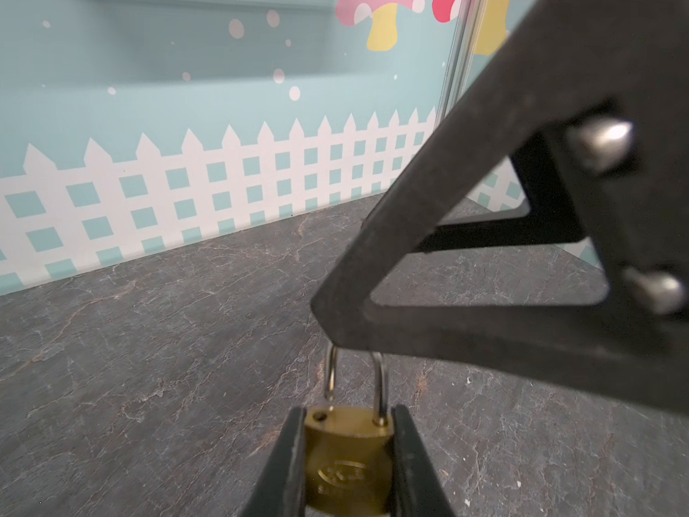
Which of pixel x=240, y=487 or the brass padlock at pixel x=347, y=462 is the shorter distance from the camera?
A) the brass padlock at pixel x=347, y=462
B) pixel x=240, y=487
A) the brass padlock at pixel x=347, y=462
How far into the scene is pixel x=153, y=116, counting from the camera?
A) 42.9cm
B) 28.9cm
A) 42.9cm
Pixel x=485, y=445 is how far from the camera?
A) 59.5cm
B) 120.0cm
C) 29.5cm
C) 29.5cm
